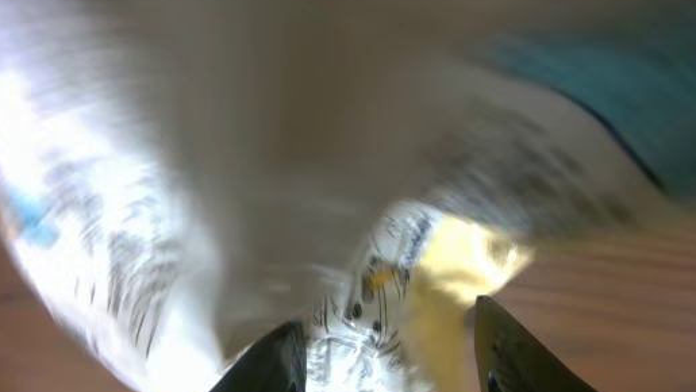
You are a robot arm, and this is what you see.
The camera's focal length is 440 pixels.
- Ranking the point at <56, 96> and the point at <608, 47> by distance from the camera, which comes out farther? Use a full sentence.
- Of the point at <56, 96> and the point at <608, 47>, the more distant from the viewpoint is the point at <56, 96>.
- Ranking the point at <245, 243> and the point at <188, 41> by distance from the camera, which comes out farther? Use a full sentence.
- Of the point at <245, 243> and the point at <188, 41>, the more distant from the viewpoint is the point at <245, 243>.
- Ranking the point at <606, 369> and the point at <416, 52> by distance from the camera, which comes out farther? Use a full sentence.
- Of the point at <606, 369> and the point at <416, 52>, the more distant from the viewpoint is the point at <606, 369>.
